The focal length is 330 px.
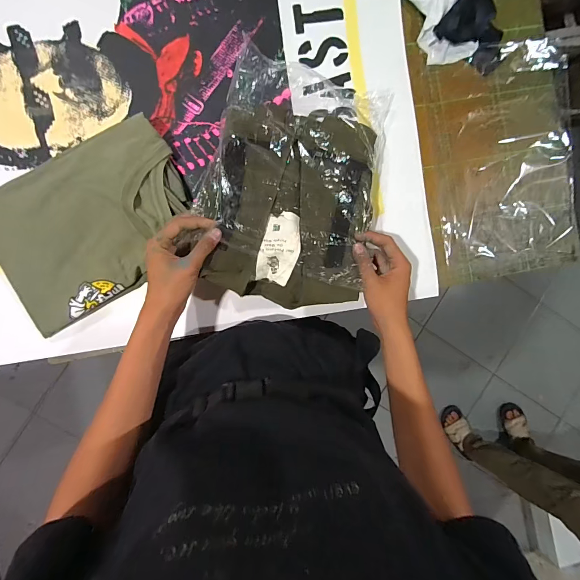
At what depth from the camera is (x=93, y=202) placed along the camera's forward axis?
0.475 metres

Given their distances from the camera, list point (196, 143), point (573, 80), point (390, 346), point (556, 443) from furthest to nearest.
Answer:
point (556, 443) > point (573, 80) > point (196, 143) > point (390, 346)

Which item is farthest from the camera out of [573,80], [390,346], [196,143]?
[573,80]

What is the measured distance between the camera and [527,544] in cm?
147.0

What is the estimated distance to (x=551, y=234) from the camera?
0.533 m

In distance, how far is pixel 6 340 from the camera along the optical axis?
0.511 m

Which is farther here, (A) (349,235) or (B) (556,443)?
(B) (556,443)

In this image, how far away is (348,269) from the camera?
452 mm

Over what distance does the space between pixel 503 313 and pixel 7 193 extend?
5.911 feet

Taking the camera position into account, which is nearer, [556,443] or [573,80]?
[573,80]

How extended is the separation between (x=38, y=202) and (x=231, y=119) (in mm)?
301

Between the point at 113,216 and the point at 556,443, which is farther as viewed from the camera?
the point at 556,443

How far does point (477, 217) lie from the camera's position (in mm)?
537

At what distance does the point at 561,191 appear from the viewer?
53.2 centimetres

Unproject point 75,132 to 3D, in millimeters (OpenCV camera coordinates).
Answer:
(-324, -242, 490)

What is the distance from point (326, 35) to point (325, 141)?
18.6 cm

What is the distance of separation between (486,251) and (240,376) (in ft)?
1.379

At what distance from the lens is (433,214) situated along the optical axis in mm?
528

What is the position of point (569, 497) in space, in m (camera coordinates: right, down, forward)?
(0.775, 0.565, 0.962)

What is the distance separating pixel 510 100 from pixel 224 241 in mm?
523

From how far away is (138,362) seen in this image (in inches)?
15.82

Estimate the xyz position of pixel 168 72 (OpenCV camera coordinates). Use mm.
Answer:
(-186, -337, 487)
